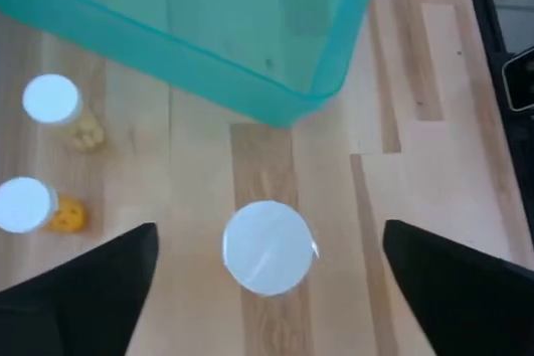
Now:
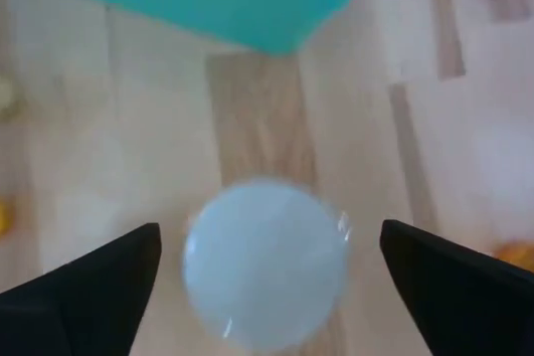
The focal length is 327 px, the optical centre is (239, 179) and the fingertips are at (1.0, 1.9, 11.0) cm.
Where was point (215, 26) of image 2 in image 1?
[239, 106]
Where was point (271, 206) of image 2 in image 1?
[271, 216]
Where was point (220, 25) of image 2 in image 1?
[242, 107]
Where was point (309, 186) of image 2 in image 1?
[295, 210]
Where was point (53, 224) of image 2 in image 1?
[115, 226]
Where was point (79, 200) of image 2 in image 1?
[136, 211]
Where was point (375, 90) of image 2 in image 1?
[341, 156]
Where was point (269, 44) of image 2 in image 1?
[273, 122]
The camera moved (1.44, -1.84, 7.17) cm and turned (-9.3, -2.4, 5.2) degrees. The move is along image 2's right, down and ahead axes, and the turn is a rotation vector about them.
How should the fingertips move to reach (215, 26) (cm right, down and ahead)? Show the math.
Match in image 1: (239, 106)
Lens distortion: small
Without the rotation = (239, 106) rotated by (9.3, 2.4, -5.2) degrees = (244, 47)
Disparity in x = 244 - 215 = 29 px
Pixels from centre = 244 - 239 = 5 px
Depth = (focal length * move right - pixels from centre * move ahead) / disparity = (327 * 1.44 - 5 * 7.17) / 29 = (470.88 - 35.85) / 29 = 435.03 / 29 = 15.0 cm
Right of the camera = (x - centre x) * depth / focal length = (215 - 239) * 15.0 / 327 = -1.1 cm
Down from the camera = (y - centre y) * depth / focal length = (26 - 179) * 15.0 / 327 = -7.0 cm
From the fingertips = (right, down, depth) - fingertips = (-1.1, -7.0, 15.0) - (1.0, 1.9, 11.0) = (-2.1, -8.9, 4.0) cm
Would the fingertips close on that exact spot? no
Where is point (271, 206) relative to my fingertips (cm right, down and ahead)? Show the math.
Match in image 1: (271, 216)
Lens distortion: small
Without the rotation = (271, 216) rotated by (9.3, 2.4, -5.2) degrees = (286, 159)
Disparity in y = 159 - 206 = -47 px
Pixels from centre = 159 - 179 = -20 px
Depth = (focal length * move down - pixels from centre * move ahead) / disparity = (327 * (-1.84) - (-20) * 7.17) / (-47) = (-601.68 - (-143.4)) / (-47) = -458.28 / (-47) = 9.8 cm
Right of the camera = (x - centre x) * depth / focal length = (271 - 239) * 9.8 / 327 = 1.0 cm
Down from the camera = (y - centre y) * depth / focal length = (206 - 179) * 9.8 / 327 = 0.8 cm
From the fingertips = (right, down, depth) - fingertips = (1.0, 0.8, 9.8) - (1.0, 1.9, 11.0) = (0.0, -1.1, -1.2) cm
Would the fingertips close on that exact spot? maybe
